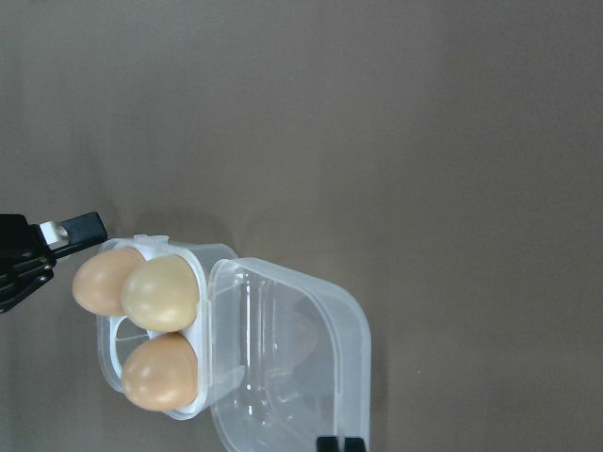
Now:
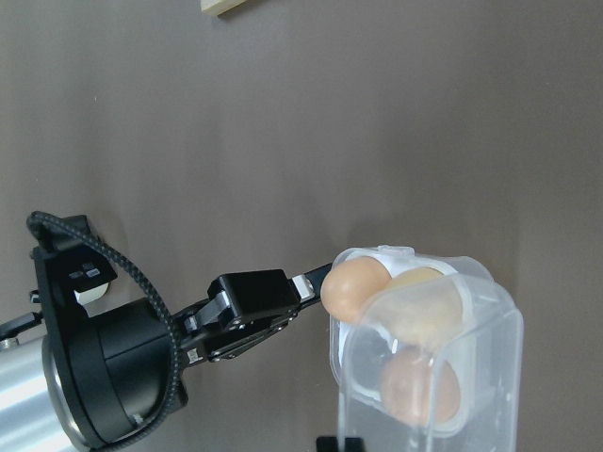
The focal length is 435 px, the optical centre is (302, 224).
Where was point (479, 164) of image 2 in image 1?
[236, 151]
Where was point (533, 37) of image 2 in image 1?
[275, 22]
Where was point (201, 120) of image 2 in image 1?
[17, 97]
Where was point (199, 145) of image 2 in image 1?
[16, 124]
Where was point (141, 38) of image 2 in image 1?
out of view
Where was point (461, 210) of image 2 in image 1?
[223, 198]
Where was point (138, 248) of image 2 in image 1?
out of view
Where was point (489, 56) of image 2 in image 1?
[242, 40]
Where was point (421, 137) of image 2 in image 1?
[193, 122]
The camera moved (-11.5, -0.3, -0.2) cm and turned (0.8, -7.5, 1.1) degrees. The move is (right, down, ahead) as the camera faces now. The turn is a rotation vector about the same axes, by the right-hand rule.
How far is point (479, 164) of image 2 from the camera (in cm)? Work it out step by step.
Same point in image 1: (236, 151)
Lens distortion: small
With the camera's turn undone = (236, 151) rotated by (-0.8, 7.5, -1.1) degrees = (292, 159)
Shift in x = 292 - 479 = -187 px
Pixels from centre = 292 - 302 = -10 px
Depth = (focal length * move right - pixels from centre * move ahead) / shift = (435 * (-11.5) - (-10) * (-0.2)) / (-187) = (-5002.5 - 2) / (-187) = -5004.5 / (-187) = 26.8 cm
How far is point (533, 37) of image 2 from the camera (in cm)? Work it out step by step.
Same point in image 1: (275, 22)
Lens distortion: small
With the camera's turn undone = (275, 22) rotated by (-0.8, 7.5, -1.1) degrees = (328, 29)
Shift in x = 328 - 533 = -205 px
Pixels from centre = 328 - 302 = 26 px
Depth = (focal length * move right - pixels from centre * move ahead) / shift = (435 * (-11.5) - 26 * (-0.2)) / (-205) = (-5002.5 - (-5.2)) / (-205) = -4997.3 / (-205) = 24.4 cm
